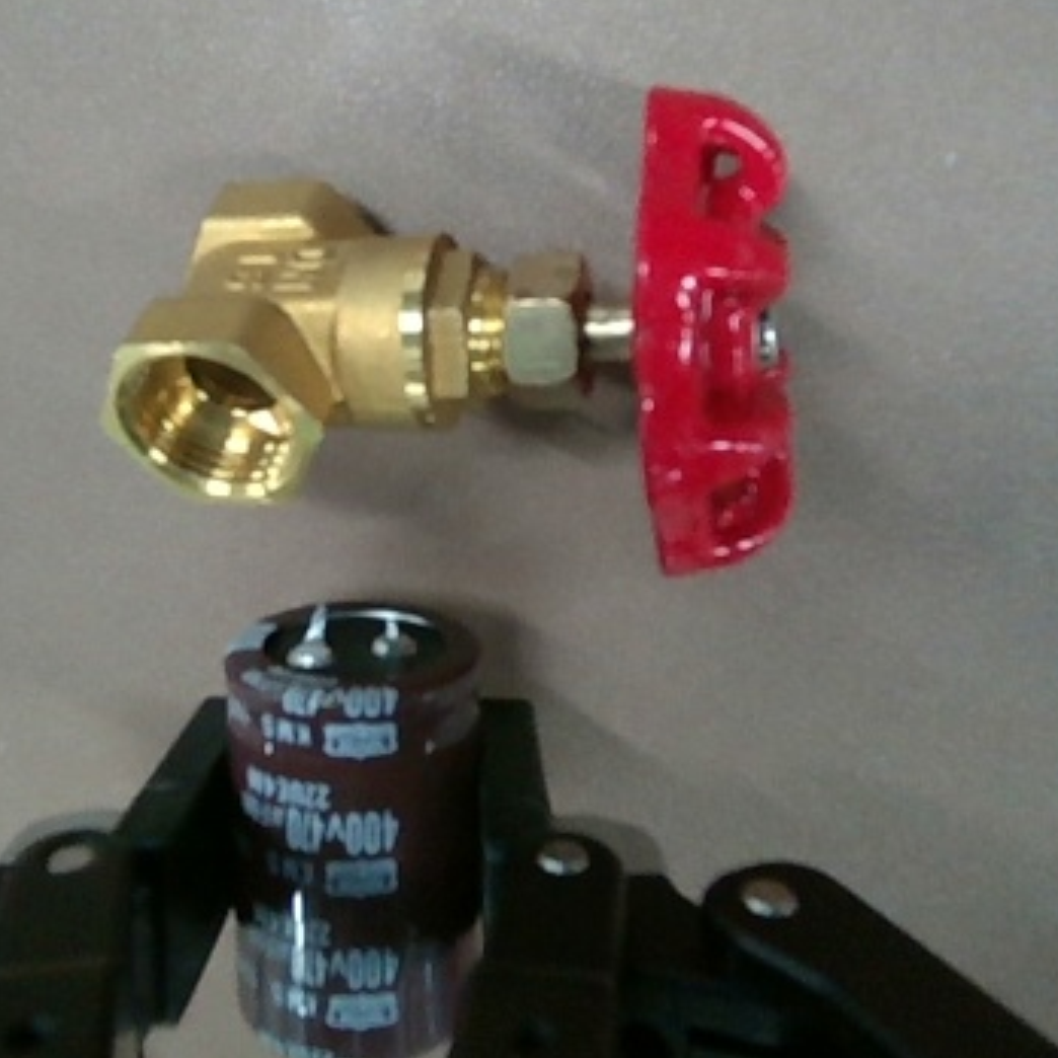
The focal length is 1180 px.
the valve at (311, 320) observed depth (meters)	0.130
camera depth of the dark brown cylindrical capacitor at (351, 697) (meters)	0.123
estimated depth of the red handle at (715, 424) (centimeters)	11.0
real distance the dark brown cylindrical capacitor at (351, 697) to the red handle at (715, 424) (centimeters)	4.8
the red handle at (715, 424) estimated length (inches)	1.8
